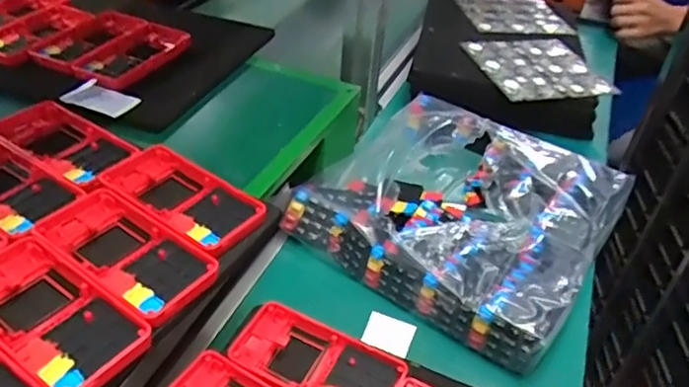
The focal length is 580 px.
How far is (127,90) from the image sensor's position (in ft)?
1.882

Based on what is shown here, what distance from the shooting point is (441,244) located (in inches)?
21.32

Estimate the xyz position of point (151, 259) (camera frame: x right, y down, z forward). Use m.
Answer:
(-0.129, 0.044, 0.387)

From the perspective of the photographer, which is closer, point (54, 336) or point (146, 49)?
point (54, 336)

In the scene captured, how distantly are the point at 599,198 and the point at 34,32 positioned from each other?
2.140 feet

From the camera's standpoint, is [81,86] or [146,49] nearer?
[81,86]

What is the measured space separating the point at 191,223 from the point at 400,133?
370mm

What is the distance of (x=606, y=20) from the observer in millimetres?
1102

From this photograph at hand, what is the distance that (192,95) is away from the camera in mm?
593

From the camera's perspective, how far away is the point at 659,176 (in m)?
0.955

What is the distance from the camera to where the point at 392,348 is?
1.687 ft

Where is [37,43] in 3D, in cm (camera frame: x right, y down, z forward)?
(-33.1, -16.1, 62.4)

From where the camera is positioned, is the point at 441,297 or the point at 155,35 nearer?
the point at 441,297

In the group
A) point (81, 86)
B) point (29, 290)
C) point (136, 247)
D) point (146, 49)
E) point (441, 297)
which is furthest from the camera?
point (146, 49)

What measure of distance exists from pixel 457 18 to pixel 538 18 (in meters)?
0.142

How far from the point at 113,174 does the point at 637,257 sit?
2.695 ft

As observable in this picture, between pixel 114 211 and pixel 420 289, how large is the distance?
0.261m

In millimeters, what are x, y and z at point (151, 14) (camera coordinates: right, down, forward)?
(-250, -232, 752)

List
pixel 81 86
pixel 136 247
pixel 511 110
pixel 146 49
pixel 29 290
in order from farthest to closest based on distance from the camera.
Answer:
pixel 511 110
pixel 146 49
pixel 81 86
pixel 136 247
pixel 29 290

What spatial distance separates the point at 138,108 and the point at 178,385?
0.278 m

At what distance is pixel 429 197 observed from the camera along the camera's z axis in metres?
0.632

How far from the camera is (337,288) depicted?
56.5cm

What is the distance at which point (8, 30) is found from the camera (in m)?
0.650
